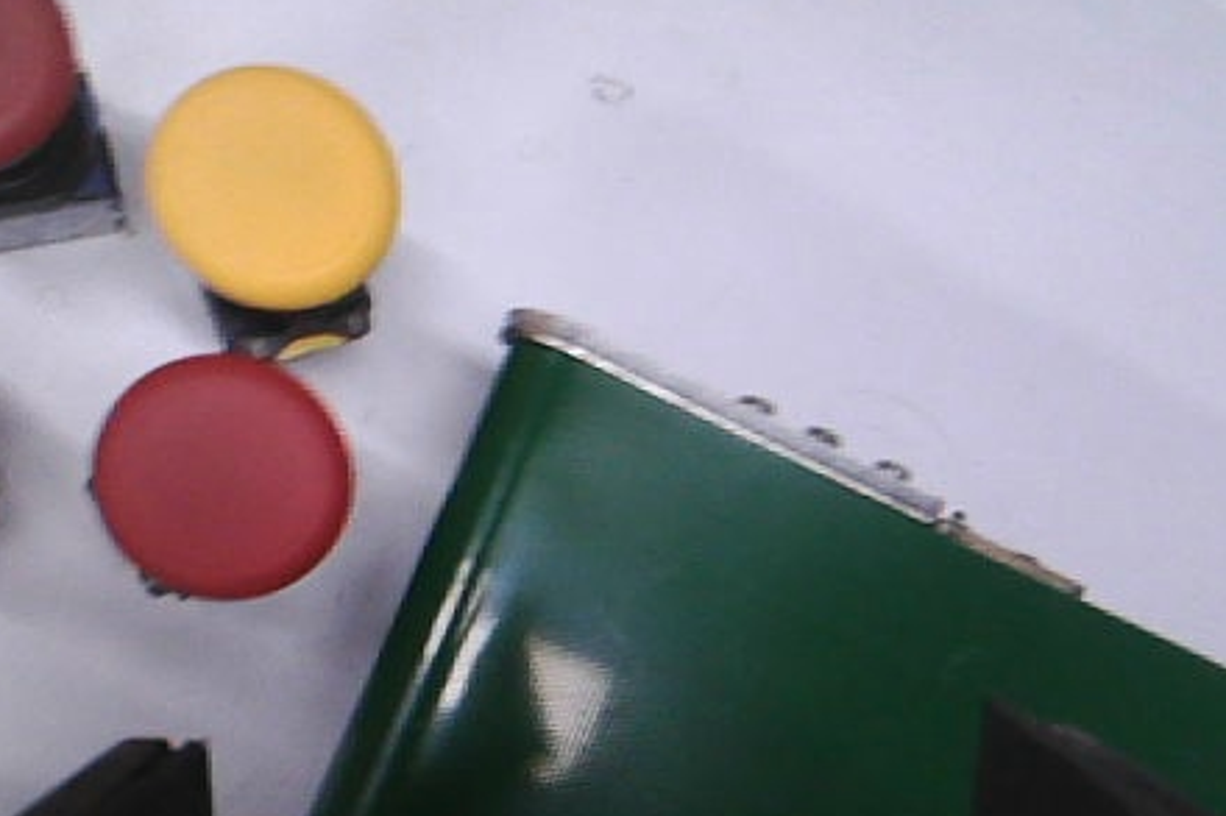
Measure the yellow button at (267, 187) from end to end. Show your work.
Actual size ≈ 3.7 cm
Endpoints: (149, 187), (397, 187)
Size in the image = 397 − 149 = 248 px
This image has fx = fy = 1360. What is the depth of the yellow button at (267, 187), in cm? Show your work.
Depth = focal length × actual size / size in the image = 1360 × 3.7 / 248 = 20.3 cm
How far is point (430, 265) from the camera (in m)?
0.292
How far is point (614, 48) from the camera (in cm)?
30.5
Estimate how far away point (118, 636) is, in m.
0.274
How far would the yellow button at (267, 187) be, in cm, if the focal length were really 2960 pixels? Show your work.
Depth = focal length × actual size / size in the image = 2960 × 3.7 / 248 = 44.2 cm
